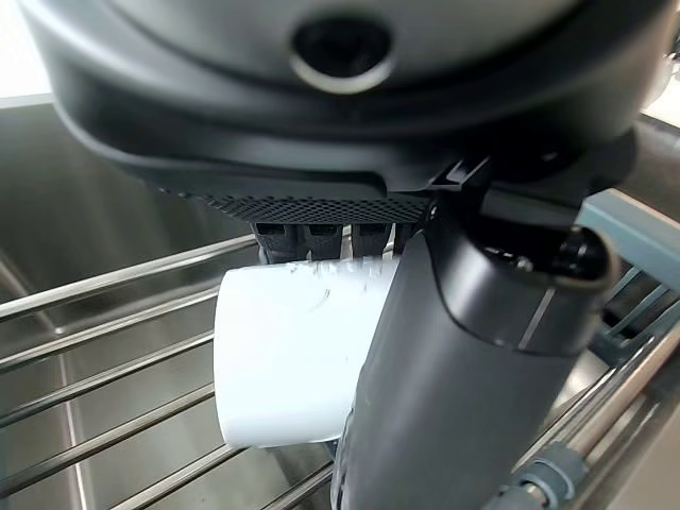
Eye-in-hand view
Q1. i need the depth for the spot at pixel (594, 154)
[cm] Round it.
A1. 6 centimeters.

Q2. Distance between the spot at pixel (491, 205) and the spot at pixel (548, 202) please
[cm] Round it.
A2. 1 centimeter.

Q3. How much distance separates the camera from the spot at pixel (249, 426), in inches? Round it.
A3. 4 inches.

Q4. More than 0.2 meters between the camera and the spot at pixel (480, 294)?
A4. No.

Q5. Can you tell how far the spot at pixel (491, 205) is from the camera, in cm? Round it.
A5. 6 centimeters.

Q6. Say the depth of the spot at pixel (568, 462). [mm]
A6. 112 millimeters.

